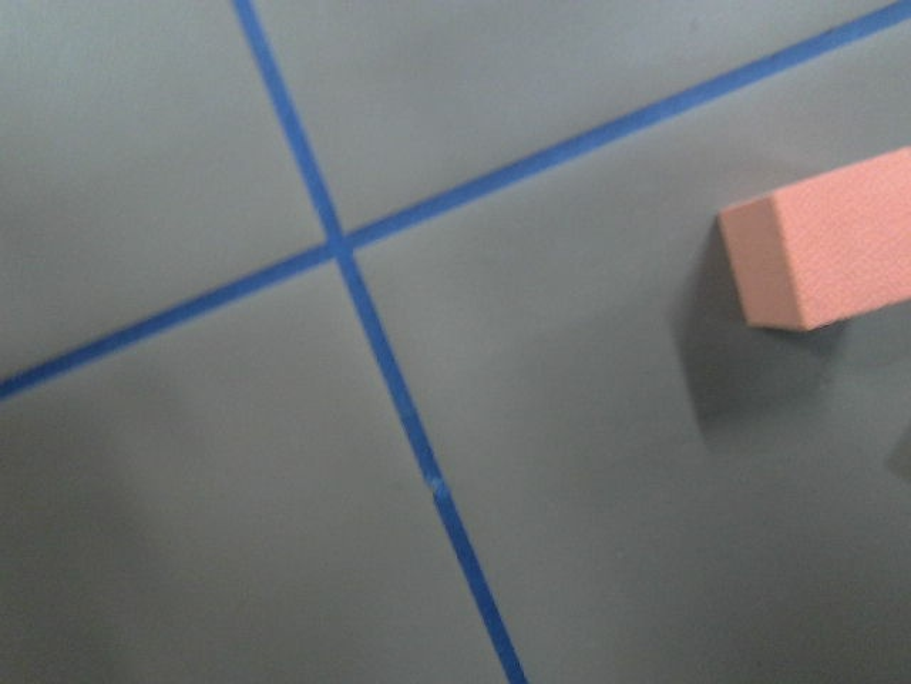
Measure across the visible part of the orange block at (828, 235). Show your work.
Actual span ~ 5.9 cm
Endpoints: (811, 178), (853, 316)
Span in the image = sqrt((853 - 811)**2 + (316 - 178)**2) = 144 px
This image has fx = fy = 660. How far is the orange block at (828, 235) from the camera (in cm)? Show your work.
Depth = focal length * actual span / span in the image = 660 * 5.9 / 144 = 27.0 cm
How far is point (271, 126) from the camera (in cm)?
33.6
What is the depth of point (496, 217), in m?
0.336
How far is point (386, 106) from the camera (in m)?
0.334
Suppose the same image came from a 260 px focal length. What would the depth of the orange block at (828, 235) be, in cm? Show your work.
Depth = focal length * actual span / span in the image = 260 * 5.9 / 144 = 10.7 cm
